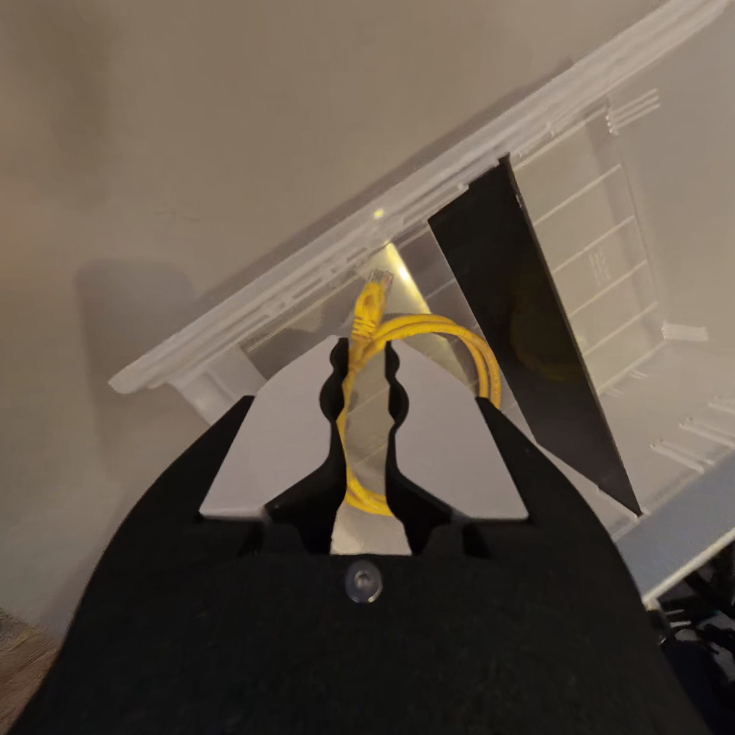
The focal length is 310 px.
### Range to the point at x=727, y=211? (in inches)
about 8.9 in

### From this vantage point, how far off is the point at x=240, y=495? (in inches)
about 2.6 in

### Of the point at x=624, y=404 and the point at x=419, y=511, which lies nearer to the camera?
the point at x=419, y=511

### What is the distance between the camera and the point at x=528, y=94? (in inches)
about 6.9 in

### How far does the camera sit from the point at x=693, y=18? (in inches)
about 4.9 in

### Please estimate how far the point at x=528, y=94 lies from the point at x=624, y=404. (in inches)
about 8.3 in

